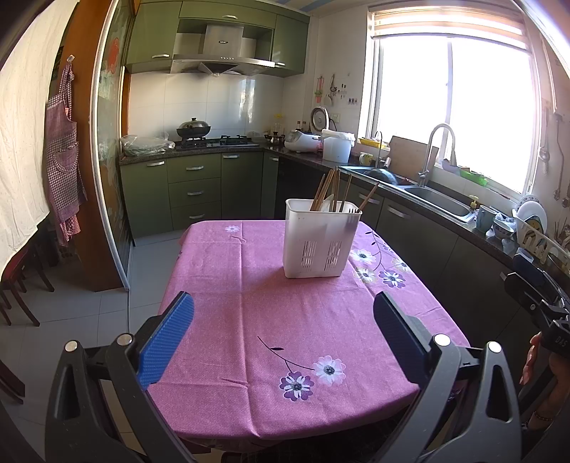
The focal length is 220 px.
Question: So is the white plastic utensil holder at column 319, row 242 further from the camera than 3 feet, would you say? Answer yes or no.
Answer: No.

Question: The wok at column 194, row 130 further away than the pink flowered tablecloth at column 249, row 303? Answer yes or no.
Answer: Yes.

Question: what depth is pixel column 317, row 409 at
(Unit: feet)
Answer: Around 0.7 feet.

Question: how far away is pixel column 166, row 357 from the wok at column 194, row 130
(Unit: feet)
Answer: I'd say 6.5 feet.

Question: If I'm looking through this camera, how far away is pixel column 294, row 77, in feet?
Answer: Roughly 6.6 feet.

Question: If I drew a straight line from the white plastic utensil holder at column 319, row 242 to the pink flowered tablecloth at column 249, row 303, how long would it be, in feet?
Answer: I'd say 0.6 feet.

